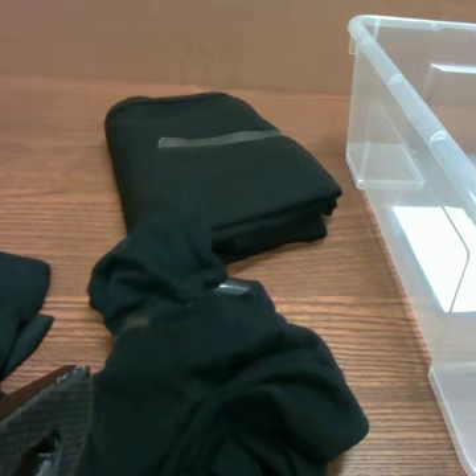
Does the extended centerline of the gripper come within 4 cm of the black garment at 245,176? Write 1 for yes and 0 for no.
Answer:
0
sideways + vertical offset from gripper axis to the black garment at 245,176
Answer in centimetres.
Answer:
4.1 cm to the left; 3.1 cm down
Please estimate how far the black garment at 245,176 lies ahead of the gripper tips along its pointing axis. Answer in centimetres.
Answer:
25.3 cm
